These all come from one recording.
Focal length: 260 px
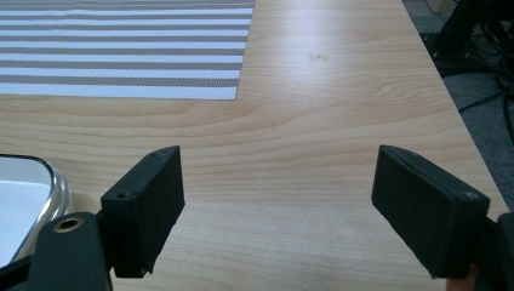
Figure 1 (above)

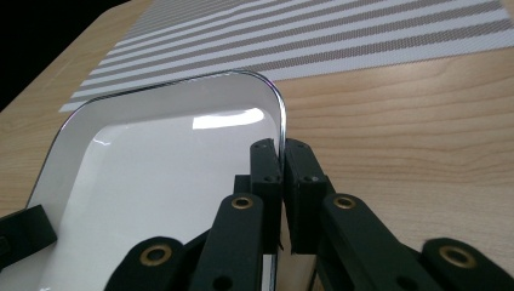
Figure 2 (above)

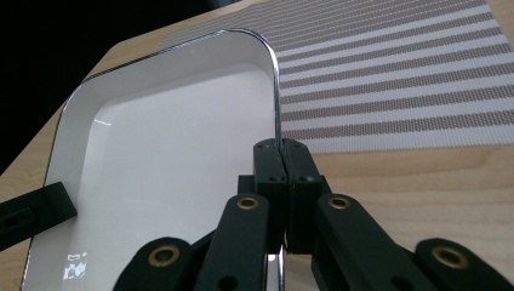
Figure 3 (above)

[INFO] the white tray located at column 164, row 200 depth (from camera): 14.0 centimetres.
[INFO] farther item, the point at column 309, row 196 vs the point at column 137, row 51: The point at column 137, row 51.
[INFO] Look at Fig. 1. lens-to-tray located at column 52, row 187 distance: 13.9 centimetres.
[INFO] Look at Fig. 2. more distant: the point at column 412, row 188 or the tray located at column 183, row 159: The tray located at column 183, row 159.
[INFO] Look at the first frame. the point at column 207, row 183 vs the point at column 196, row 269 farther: The point at column 207, row 183.
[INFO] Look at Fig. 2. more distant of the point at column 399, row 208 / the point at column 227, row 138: The point at column 227, row 138.
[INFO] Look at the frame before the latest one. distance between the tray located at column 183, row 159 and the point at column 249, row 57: 12.8 centimetres.
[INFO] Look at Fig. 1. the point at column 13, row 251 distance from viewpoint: 14.2 centimetres.
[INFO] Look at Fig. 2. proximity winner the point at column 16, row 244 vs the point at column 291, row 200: The point at column 291, row 200.
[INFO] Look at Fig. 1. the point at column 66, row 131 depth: 20.2 centimetres.
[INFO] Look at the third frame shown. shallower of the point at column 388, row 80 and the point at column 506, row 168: The point at column 506, row 168.
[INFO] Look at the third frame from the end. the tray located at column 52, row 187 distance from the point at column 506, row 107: 157.3 centimetres.
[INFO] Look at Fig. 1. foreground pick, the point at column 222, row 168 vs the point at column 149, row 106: The point at column 222, row 168.
